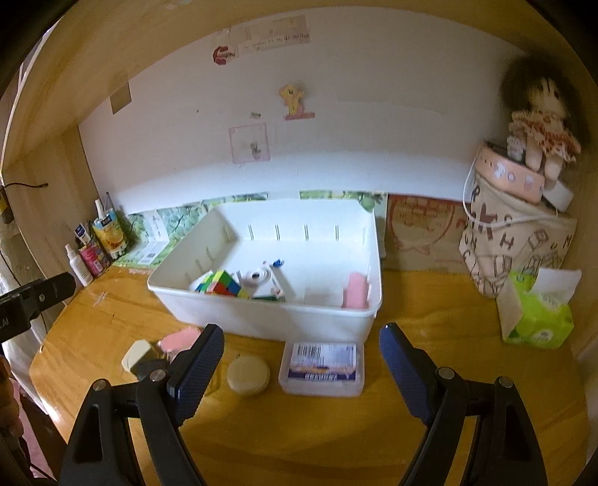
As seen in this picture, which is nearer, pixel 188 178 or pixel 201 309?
pixel 201 309

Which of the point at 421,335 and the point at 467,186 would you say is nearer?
the point at 421,335

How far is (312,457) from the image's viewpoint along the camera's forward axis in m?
0.17

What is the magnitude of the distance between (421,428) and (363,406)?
0.07 meters

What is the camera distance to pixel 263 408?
0.22m

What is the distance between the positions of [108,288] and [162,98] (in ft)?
1.49

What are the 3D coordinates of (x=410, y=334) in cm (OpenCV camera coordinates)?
(14.3, 9.3, 27.2)

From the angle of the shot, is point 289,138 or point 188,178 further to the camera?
point 188,178

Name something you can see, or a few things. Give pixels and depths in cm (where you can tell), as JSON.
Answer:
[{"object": "pink block", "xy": [357, 290], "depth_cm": 31.1}, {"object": "round beige case", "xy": [249, 376], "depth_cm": 23.9}, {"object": "barcode label", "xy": [321, 368], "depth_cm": 22.1}, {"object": "printed bag", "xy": [516, 239]}, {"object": "green tissue pack", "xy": [538, 318]}, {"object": "doll", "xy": [538, 123]}]

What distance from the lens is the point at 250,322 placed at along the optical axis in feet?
0.87

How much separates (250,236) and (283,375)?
32.7cm

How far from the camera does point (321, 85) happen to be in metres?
0.28

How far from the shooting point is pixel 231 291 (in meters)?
0.30

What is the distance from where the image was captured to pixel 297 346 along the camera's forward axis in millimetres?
247

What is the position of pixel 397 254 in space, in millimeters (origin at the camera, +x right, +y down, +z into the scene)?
(172, -17, 395)

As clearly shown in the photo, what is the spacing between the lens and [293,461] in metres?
0.17

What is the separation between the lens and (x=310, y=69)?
0.26 m

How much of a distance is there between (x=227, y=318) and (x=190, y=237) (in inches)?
7.38
